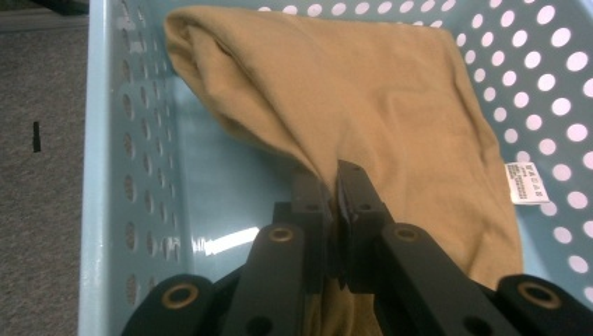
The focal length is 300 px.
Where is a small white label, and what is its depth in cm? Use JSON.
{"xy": [526, 184], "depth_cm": 16.6}
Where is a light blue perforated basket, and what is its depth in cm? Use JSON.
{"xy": [174, 177], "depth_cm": 15.3}
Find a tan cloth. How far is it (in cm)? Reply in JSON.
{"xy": [379, 115], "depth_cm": 17.1}
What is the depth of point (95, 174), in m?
0.08
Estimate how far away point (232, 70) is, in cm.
10.7
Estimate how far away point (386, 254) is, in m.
0.07
